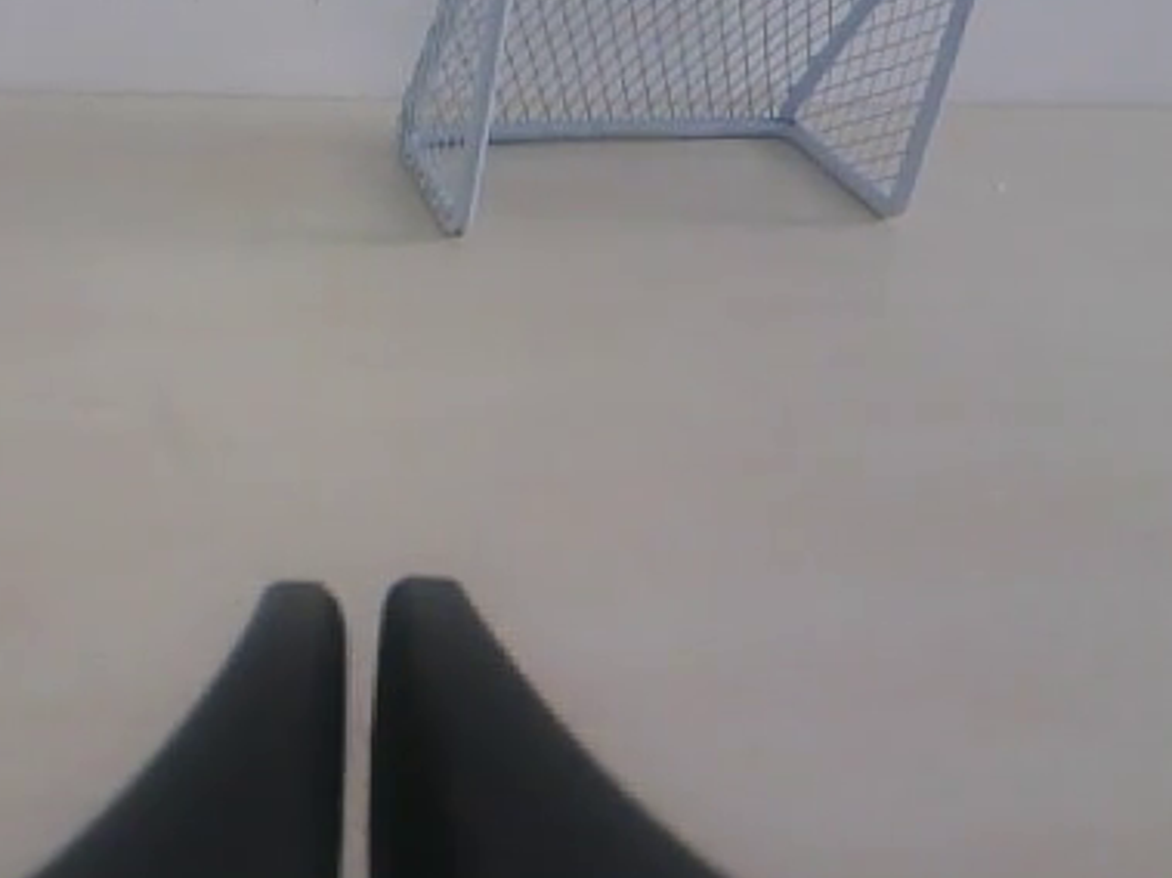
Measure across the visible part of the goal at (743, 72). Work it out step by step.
Real span ≈ 22.1 cm
Edges: (416, 68), (951, 76)
Span in pixels = √((951 − 416)² + (76 − 68)²) = 535 px
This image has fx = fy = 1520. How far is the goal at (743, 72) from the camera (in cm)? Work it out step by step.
Depth = focal length × real span / span in pixels = 1520 × 22.1 / 535 = 62.8 cm
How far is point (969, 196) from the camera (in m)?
0.67
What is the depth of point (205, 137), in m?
0.64
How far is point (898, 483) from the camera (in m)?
0.47
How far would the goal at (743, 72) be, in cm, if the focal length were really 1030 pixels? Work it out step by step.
Depth = focal length × real span / span in pixels = 1030 × 22.1 / 535 = 42.5 cm
